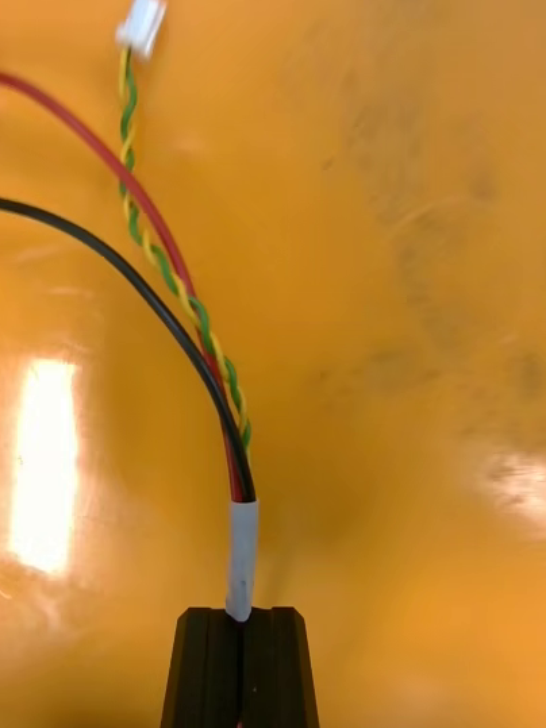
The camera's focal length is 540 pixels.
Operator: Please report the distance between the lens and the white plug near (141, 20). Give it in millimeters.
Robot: Roughly 86 mm.
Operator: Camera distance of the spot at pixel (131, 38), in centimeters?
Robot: Approximately 8.7 cm.
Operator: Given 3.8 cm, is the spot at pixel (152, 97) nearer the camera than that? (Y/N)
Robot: N
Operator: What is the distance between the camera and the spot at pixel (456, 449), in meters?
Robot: Estimated at 0.116 m.
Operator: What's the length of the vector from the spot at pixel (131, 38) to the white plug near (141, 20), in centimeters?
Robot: ~0.3 cm
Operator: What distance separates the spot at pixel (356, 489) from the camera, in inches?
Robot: 4.6 in or so.
